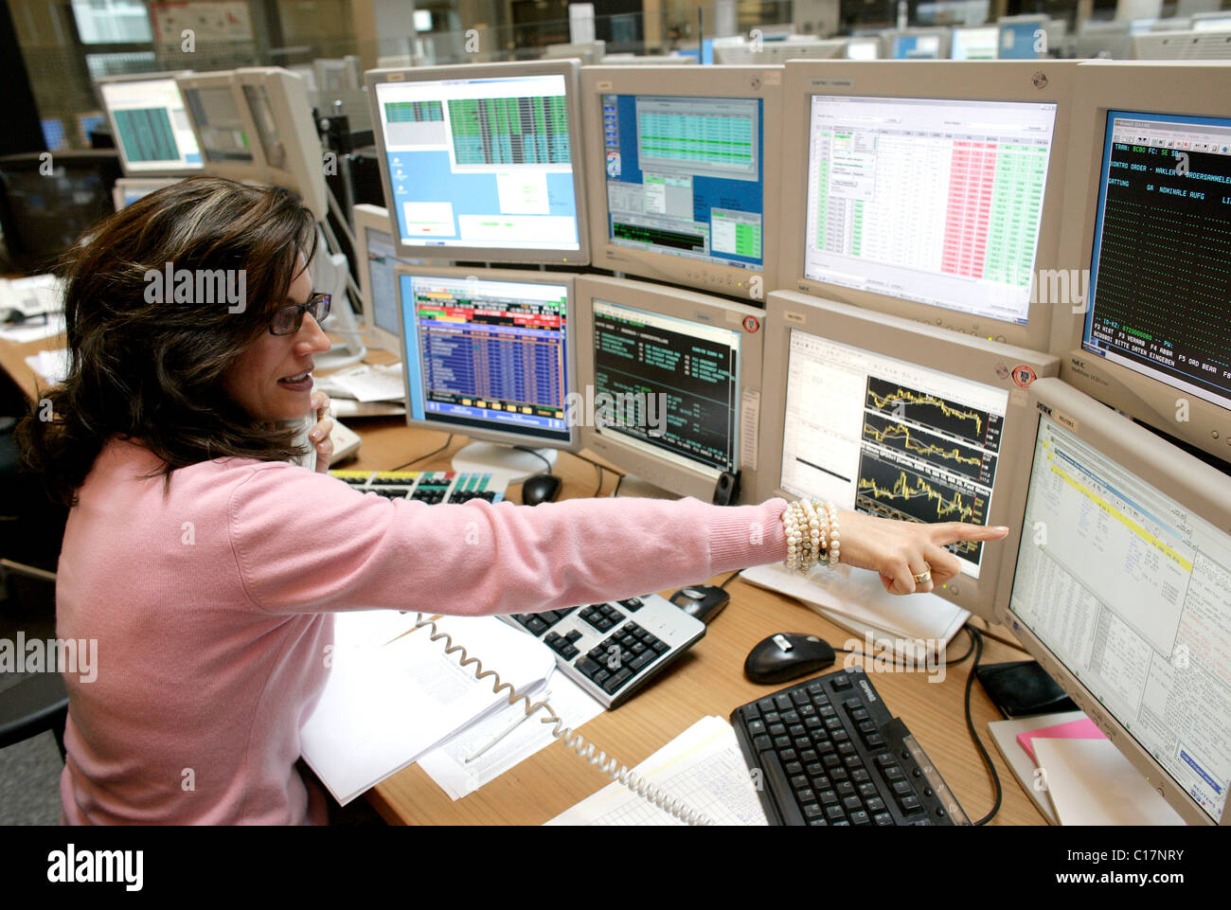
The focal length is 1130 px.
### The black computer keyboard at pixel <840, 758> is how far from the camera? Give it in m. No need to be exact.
Depth: 1.3 m.

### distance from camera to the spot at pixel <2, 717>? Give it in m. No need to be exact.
Estimated at 1.6 m.

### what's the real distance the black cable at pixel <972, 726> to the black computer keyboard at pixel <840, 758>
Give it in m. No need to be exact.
approx 0.2 m

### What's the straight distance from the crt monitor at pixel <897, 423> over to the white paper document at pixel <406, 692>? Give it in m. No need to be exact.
Looks like 0.7 m.

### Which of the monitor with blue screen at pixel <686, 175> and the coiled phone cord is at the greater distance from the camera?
The monitor with blue screen, by depth.

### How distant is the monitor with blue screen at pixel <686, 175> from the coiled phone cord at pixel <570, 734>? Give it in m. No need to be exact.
Straight line: 0.9 m.

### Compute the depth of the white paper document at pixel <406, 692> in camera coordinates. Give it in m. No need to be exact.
I'd say 1.5 m.

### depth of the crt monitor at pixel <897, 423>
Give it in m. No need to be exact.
Approximately 1.5 m.

